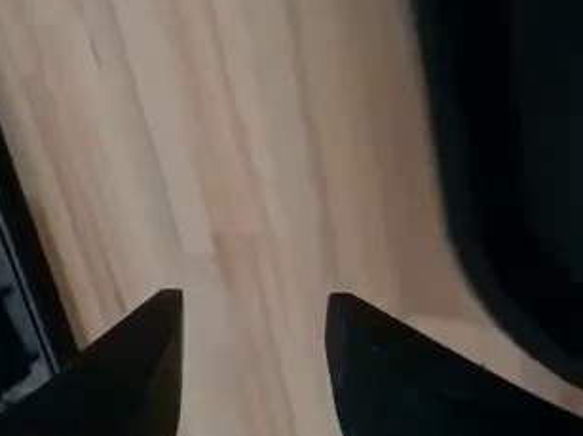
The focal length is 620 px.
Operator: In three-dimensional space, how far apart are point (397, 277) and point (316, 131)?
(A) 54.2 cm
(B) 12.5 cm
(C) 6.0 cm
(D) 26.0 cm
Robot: C
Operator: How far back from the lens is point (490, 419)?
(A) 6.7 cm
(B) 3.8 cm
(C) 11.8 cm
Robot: A
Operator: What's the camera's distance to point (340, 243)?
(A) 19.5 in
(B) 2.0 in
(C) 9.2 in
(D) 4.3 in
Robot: C
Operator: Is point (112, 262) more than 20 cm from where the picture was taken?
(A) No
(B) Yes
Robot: B
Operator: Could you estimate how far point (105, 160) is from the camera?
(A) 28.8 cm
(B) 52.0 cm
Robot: A
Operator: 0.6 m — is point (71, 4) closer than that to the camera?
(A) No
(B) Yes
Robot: B
